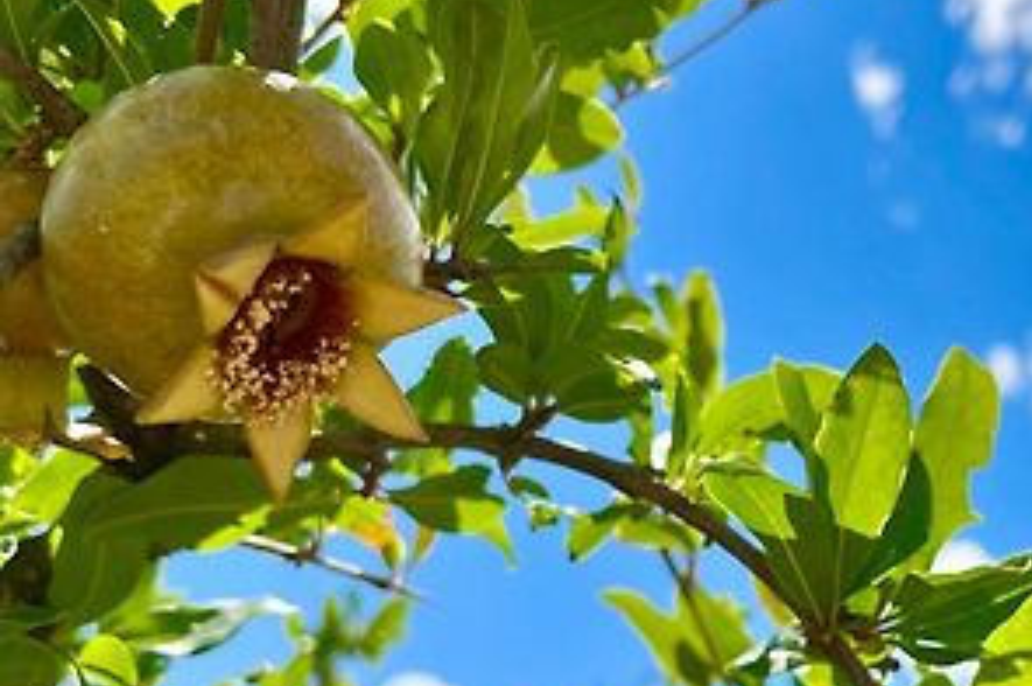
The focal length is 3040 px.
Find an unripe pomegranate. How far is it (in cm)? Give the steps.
Pixel: (239, 257)
Edge pixels: (92, 120), (421, 432)
Apparent size = √((421 - 92)² + (432 - 120)²) = 453 px
Actual size ≈ 7.2 cm
Depth = focal length × actual size / apparent size = 3040 × 7.2 / 453 = 48.3 cm
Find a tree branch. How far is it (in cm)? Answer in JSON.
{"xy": [813, 635], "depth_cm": 56.7}
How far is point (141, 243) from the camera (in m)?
0.477
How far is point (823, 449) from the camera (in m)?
0.551
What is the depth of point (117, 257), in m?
0.478
